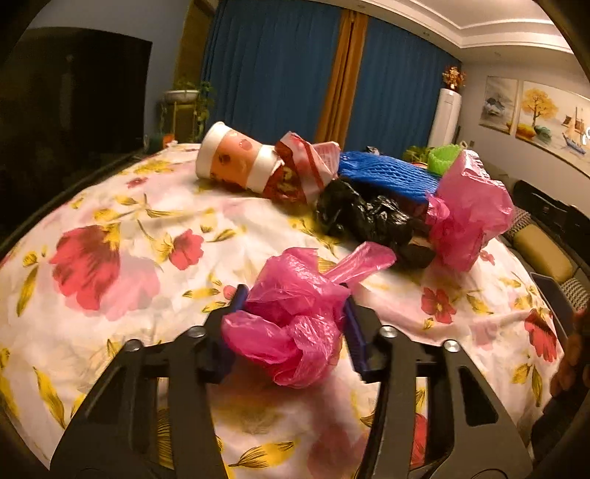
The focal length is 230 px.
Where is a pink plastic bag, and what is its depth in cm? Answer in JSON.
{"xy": [290, 326], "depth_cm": 8.3}
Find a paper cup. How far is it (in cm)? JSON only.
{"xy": [230, 157], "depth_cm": 23.3}
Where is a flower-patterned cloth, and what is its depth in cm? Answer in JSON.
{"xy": [154, 247], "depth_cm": 15.5}
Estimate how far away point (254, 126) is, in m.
2.704
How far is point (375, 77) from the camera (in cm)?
230.6
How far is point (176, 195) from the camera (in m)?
0.220
